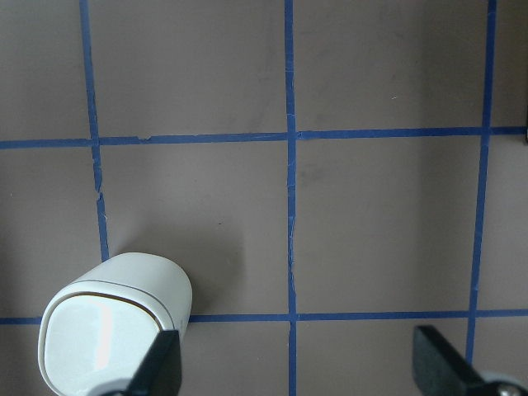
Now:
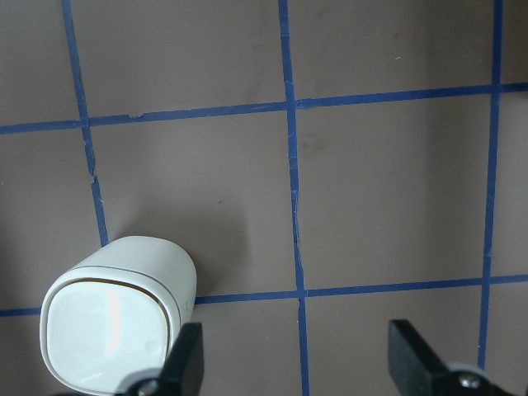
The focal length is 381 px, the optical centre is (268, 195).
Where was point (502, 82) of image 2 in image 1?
[491, 125]
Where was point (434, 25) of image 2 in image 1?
[429, 70]
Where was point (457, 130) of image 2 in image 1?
[448, 168]
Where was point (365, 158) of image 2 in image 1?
[359, 190]
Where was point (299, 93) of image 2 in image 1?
[300, 125]
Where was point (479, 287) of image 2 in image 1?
[466, 319]
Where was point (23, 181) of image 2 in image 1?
[31, 193]
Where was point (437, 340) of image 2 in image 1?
hidden
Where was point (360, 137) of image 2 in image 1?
[355, 169]
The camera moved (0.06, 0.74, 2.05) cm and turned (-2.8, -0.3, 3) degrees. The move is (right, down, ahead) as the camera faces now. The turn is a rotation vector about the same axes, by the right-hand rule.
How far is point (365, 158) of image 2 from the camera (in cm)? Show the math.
In image 1: (359, 190)
Lens distortion: small
With the camera's turn undone = (359, 190) rotated by (2.8, 0.3, -3) degrees = (360, 167)
Disparity in y = 167 - 158 = 9 px, too small to triangulate
Estimated depth ≈ 45.6 cm
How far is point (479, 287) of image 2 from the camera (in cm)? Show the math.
In image 1: (466, 319)
Lens distortion: small
With the camera's turn undone = (466, 319) rotated by (2.8, 0.3, -3) degrees = (471, 289)
Disparity in x = 471 - 479 = -8 px, too small to triangulate
Estimated depth ≈ 49.1 cm
